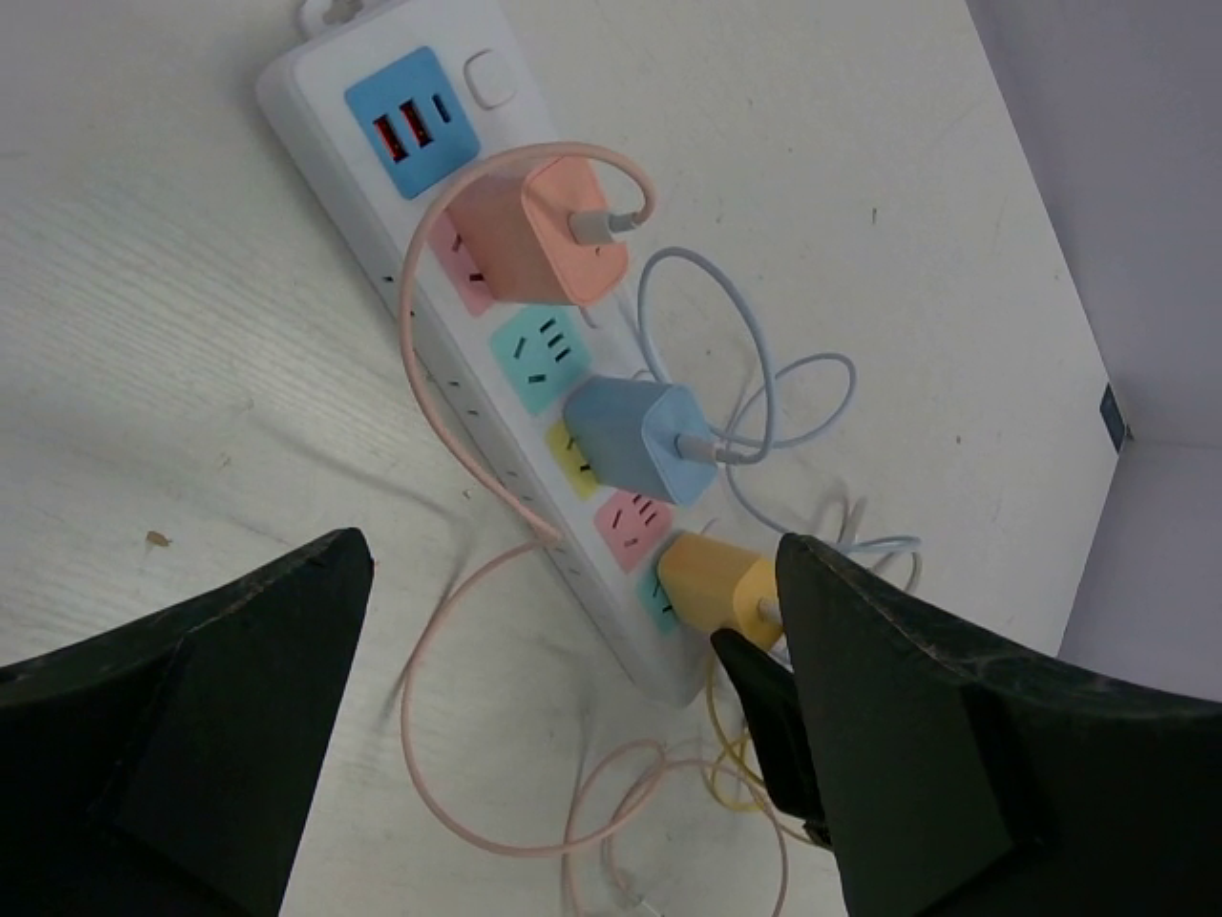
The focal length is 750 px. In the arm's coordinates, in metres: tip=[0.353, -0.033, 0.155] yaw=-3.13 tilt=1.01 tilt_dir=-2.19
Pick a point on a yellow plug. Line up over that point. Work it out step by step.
Yellow plug: pixel (715, 581)
Spot straight below the gripper: (303, 476)
Gap right in the picture ≈ 0.135 m
Gap up in the picture ≈ -0.049 m
Picture right, in the arm's axes = (cos(yaw), sin(yaw)) = (cos(-3.13), sin(-3.13)) = (-1.000, -0.012)
Picture up, in the arm's axes = (-sin(yaw), cos(yaw)) = (0.012, -1.000)
Move = gap right × picture right + gap up × picture up = 0.135 × (-1.000, -0.012) + (-0.049) × (0.012, -1.000) = (-0.136, 0.047) m
New position = tip + move = (0.353, -0.033) + (-0.136, 0.047) = (0.217, 0.014) m
Distance to move = √((-0.136)² + 0.047²) = 0.144 m
Lined up already (within 0.02 m)? 0.144 ≥ 0.02, so no
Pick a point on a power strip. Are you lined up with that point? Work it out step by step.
Power strip: pixel (413, 90)
Spot straight below the gripper: (303, 476)
Gap right in the picture ≈ 0.025 m
Gap up in the picture ≈ 0.119 m
Picture right, in the arm's axes = (cos(yaw), sin(yaw)) = (cos(-3.13), sin(-3.13)) = (-1.000, -0.012)
Picture up, in the arm's axes = (-sin(yaw), cos(yaw)) = (0.012, -1.000)
Move = gap right × picture right + gap up × picture up = 0.025 × (-1.000, -0.012) + 0.119 × (0.012, -1.000) = (-0.024, -0.119) m
New position = tip + move = (0.353, -0.033) + (-0.024, -0.119) = (0.329, -0.152) m
Distance to move = √((-0.024)² + (-0.119)²) = 0.121 m
Lined up (within 0.02 m)? 0.121 ≥ 0.02, so no
